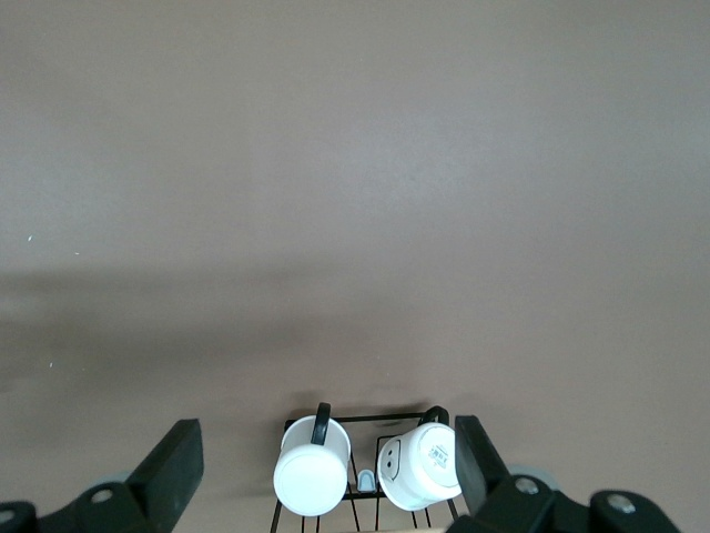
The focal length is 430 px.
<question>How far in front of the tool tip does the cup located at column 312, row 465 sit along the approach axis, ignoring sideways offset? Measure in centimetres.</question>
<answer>That'd be 30.9 centimetres.</answer>
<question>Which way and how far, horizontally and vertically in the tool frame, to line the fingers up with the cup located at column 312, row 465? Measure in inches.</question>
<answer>You'd move 1.5 inches left and 8.1 inches down.</answer>
